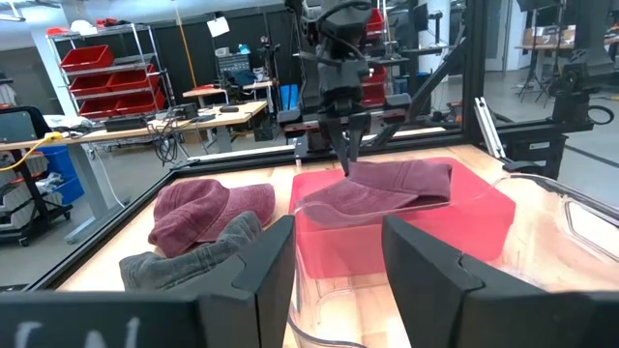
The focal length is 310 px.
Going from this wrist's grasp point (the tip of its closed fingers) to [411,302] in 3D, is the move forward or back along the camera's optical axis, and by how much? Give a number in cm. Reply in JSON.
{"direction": "back", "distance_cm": 2.7}

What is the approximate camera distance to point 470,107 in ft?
2.412

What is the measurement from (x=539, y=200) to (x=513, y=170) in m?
0.134

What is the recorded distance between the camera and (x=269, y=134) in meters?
2.598

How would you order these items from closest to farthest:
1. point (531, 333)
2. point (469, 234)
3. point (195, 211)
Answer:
point (531, 333), point (469, 234), point (195, 211)

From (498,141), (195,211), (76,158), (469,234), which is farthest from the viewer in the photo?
(76,158)

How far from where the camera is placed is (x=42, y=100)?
3587 millimetres

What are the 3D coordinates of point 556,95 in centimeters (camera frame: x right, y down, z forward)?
(62.5, -20.8, 79.1)

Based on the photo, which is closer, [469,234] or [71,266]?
[469,234]

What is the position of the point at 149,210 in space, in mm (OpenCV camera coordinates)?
(-340, 70, 651)

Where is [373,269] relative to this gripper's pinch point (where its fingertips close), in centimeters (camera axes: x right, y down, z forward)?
(6.3, 9.1, 26.1)

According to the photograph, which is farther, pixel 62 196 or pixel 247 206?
pixel 62 196

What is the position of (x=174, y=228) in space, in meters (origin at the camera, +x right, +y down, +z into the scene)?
(-0.187, 0.071, 0.424)

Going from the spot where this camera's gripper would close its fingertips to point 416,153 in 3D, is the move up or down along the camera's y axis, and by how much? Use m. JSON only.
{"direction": "up", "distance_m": 0.077}

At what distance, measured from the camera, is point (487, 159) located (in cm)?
69.9

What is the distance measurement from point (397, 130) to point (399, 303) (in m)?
0.756

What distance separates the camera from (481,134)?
2.479ft

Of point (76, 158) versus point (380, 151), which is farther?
point (76, 158)

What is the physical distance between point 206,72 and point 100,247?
352.2 cm

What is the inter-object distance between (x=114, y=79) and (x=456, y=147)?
3.442m

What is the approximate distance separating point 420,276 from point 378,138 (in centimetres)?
74.7

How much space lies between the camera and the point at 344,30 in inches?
14.99

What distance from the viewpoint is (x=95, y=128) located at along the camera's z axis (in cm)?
225.6

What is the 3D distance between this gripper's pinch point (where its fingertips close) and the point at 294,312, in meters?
0.257

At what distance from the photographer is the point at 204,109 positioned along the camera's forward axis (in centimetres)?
232.8

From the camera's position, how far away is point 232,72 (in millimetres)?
3173

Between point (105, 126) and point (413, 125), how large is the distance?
2.169m
